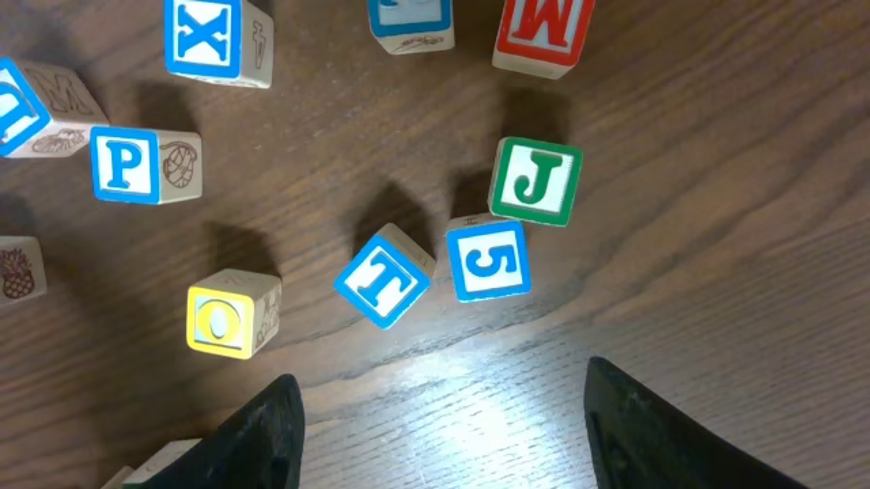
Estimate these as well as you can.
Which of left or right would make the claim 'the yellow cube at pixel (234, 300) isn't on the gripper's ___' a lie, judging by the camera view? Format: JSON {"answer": "left"}
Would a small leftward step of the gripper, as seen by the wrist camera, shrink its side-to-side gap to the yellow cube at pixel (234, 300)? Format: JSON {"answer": "yes"}
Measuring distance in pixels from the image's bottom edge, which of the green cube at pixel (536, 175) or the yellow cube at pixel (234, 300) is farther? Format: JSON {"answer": "the green cube"}
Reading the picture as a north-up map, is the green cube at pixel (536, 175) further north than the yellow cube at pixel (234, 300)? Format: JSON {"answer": "yes"}
